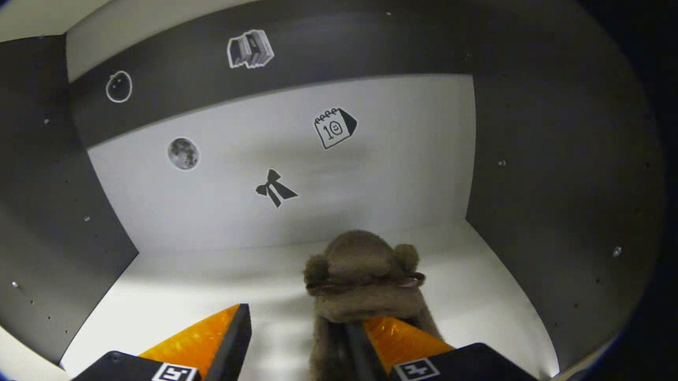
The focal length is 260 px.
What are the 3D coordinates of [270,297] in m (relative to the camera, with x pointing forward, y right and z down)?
(0.228, -0.066, 0.124)

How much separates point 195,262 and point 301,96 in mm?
274

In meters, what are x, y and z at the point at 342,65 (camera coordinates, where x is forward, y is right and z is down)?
(0.228, 0.009, -0.143)

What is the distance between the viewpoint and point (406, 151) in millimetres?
276

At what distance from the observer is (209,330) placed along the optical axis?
9.7 centimetres

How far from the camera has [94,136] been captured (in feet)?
0.69

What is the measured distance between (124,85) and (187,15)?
12.2 cm

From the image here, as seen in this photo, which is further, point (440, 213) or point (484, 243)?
point (440, 213)

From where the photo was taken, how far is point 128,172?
245 millimetres

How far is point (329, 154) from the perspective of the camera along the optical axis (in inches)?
10.61

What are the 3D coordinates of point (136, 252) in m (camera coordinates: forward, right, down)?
(0.301, -0.322, 0.116)

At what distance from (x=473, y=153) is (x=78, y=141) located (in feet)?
1.72

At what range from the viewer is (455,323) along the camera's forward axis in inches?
6.85

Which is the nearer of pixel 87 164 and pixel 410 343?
pixel 410 343

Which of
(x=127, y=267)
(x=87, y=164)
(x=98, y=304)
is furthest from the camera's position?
(x=127, y=267)

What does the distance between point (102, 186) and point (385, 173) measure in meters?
0.39

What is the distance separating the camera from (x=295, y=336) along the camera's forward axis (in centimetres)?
18.1

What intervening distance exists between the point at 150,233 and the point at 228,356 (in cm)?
31.5

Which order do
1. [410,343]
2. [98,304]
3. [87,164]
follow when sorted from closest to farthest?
[410,343] → [98,304] → [87,164]

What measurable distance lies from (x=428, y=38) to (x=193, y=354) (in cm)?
34.5

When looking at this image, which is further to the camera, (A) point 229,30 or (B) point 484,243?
(B) point 484,243

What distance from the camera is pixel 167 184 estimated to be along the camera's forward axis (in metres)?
0.26

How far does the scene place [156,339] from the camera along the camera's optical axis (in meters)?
0.16
